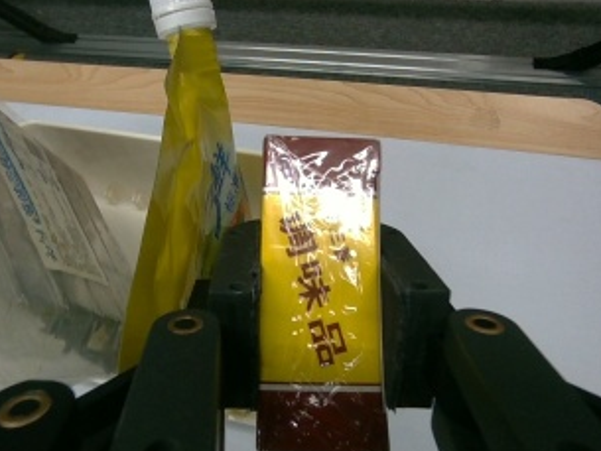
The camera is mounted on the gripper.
What's the straight distance from the surface at (576, 184) over to the surface at (600, 235)?
Answer:
~41 mm
From the viewpoint of this shot, is the surface at (471, 111) under 200 mm away? Answer yes or no.
Answer:
No
Between the surface at (20, 105) and the surface at (300, 174), what's the distance?
Answer:
Looks like 414 mm.
What's the depth of the surface at (22, 67) in this frame?
Answer:
436 mm.
